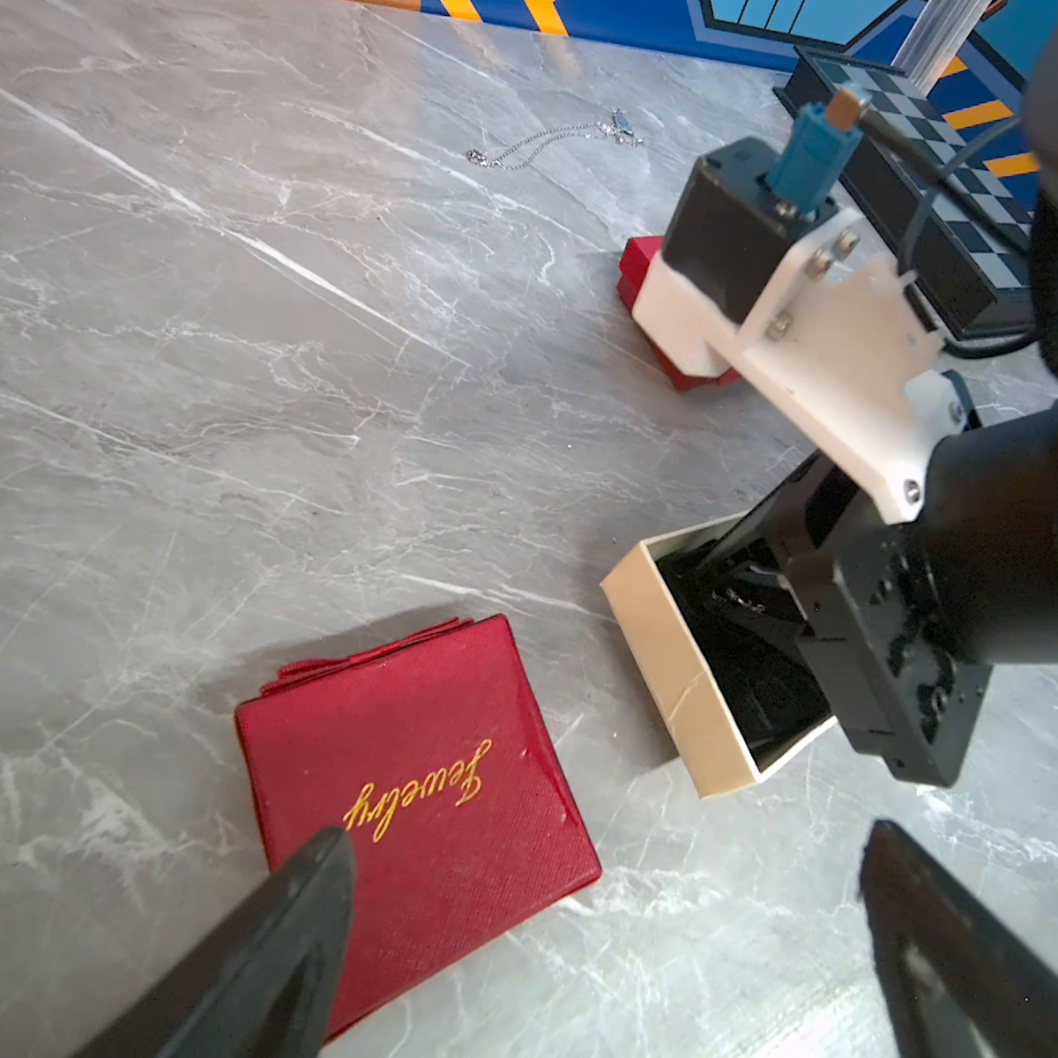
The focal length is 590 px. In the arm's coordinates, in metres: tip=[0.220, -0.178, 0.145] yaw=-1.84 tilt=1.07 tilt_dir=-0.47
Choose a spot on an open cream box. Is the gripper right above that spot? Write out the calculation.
Open cream box: at (678, 659)
Spot straight below the gripper: (500, 885)
Offset right in the picture ≈ 0.056 m
Offset up in the picture ≈ 0.067 m
Picture right, in the arm's axes = (cos(yaw), sin(yaw)) = (cos(-1.84), sin(-1.84)) = (-0.266, -0.964)
Picture up, in the arm's axes = (-sin(yaw), cos(yaw)) = (0.964, -0.266)
Move = offset right * picture right + offset up * picture up = 0.056 * (-0.266, -0.964) + 0.067 * (0.964, -0.266) = (0.050, -0.072) m
Goal = tip + move = (0.220, -0.178) + (0.050, -0.072) = (0.270, -0.250) m
Distance to move = sqrt(0.050^2 + (-0.072)^2) = 0.088 m
Lined up (within 0.02 m)? 0.088 >= 0.02, so no
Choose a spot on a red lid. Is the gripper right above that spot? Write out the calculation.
Red lid: at (415, 778)
Spot straight below the gripper: (500, 885)
Offset right in the picture ≈ -0.028 m
Offset up in the picture ≈ 0.026 m
Picture right, in the arm's axes = (cos(yaw), sin(yaw)) = (cos(-1.84), sin(-1.84)) = (-0.266, -0.964)
Picture up, in the arm's axes = (-sin(yaw), cos(yaw)) = (0.964, -0.266)
Move = offset right * picture right + offset up * picture up = -0.028 * (-0.266, -0.964) + 0.026 * (0.964, -0.266) = (0.033, 0.020) m
Goal = tip + move = (0.220, -0.178) + (0.033, 0.020) = (0.253, -0.158) m
Distance to move = sqrt(0.033^2 + 0.020^2) = 0.039 m
Lined up (within 0.02 m)? 0.039 >= 0.02, so no
